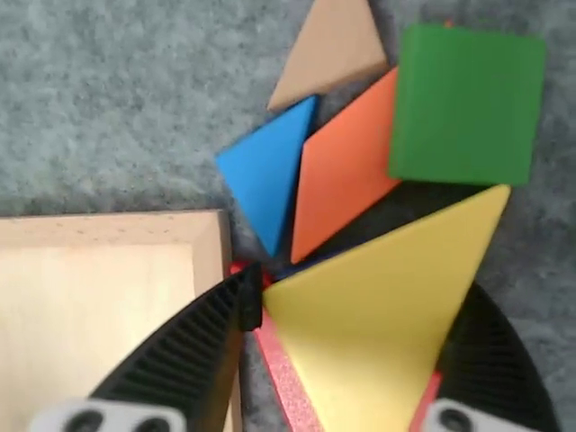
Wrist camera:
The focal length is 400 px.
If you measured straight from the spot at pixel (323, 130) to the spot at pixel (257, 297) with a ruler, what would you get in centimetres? 5.1 centimetres.
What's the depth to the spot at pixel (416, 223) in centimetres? 10.7 centimetres.
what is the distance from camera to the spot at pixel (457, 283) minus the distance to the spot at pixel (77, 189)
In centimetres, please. -3.5 centimetres.
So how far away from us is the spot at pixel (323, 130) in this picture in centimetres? 11.4 centimetres.
